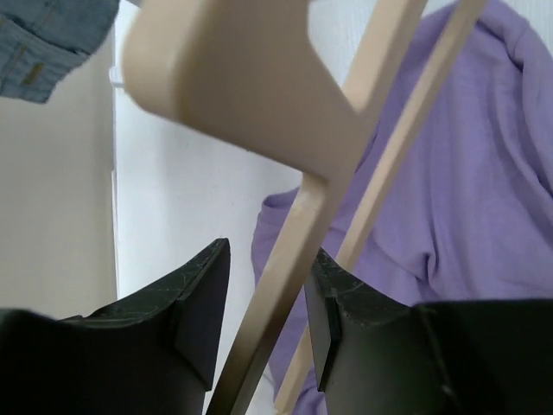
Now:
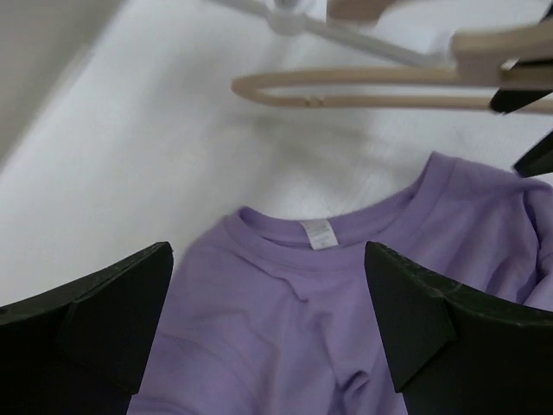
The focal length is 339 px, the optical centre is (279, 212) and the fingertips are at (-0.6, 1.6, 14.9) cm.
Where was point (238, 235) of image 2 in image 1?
[274, 220]
